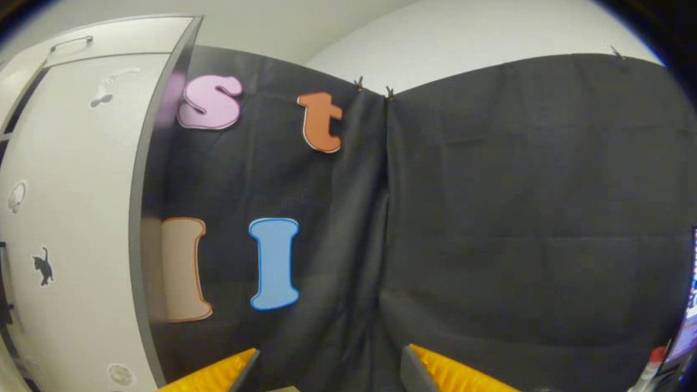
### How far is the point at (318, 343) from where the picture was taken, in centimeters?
82.1 cm.

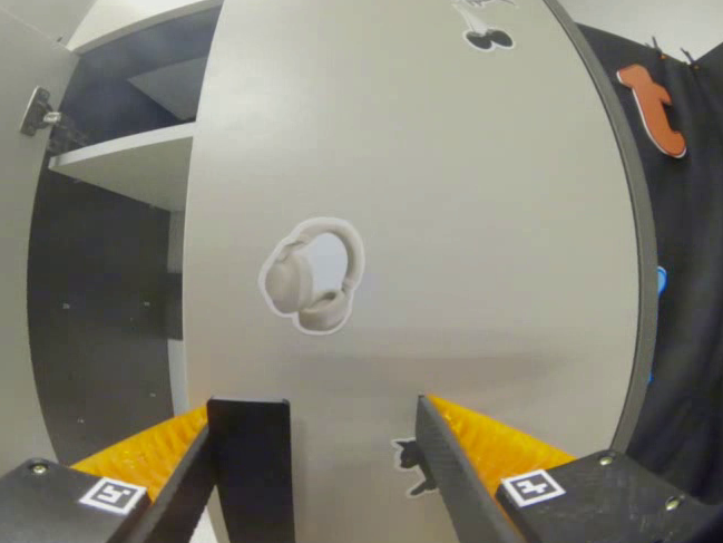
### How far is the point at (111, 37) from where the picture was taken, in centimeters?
24.3 cm.

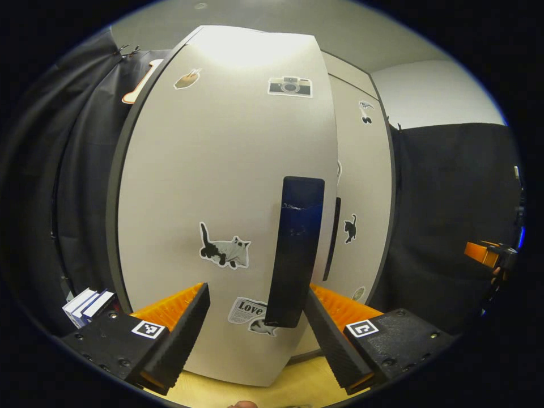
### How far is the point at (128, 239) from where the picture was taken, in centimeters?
15.7 cm.

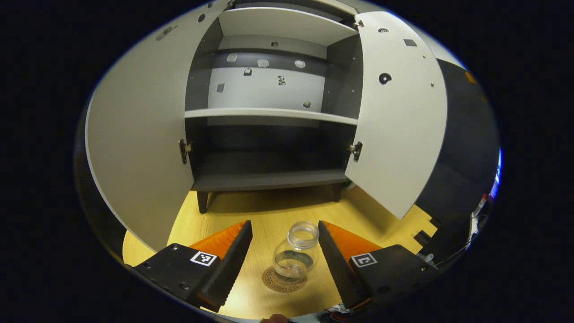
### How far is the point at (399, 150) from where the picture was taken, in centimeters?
23.0 cm.

